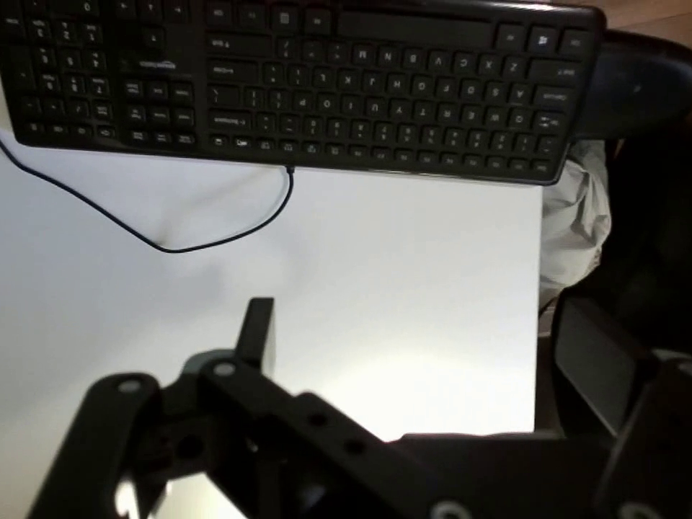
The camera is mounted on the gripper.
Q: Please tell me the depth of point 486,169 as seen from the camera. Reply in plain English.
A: The camera is 0.445 metres from point 486,169.
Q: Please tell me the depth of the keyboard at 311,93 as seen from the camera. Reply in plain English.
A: The camera is 0.410 metres from the keyboard at 311,93.
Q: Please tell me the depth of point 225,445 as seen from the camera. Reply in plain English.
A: The camera is 0.116 metres from point 225,445.
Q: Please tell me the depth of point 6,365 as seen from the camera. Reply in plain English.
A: The camera is 0.601 metres from point 6,365.
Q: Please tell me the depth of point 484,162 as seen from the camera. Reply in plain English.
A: The camera is 0.443 metres from point 484,162.
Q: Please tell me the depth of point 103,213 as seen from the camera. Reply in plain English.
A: The camera is 0.488 metres from point 103,213.
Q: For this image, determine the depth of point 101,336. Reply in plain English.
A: About 0.575 metres.
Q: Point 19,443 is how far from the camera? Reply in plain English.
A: About 0.686 metres from the camera.
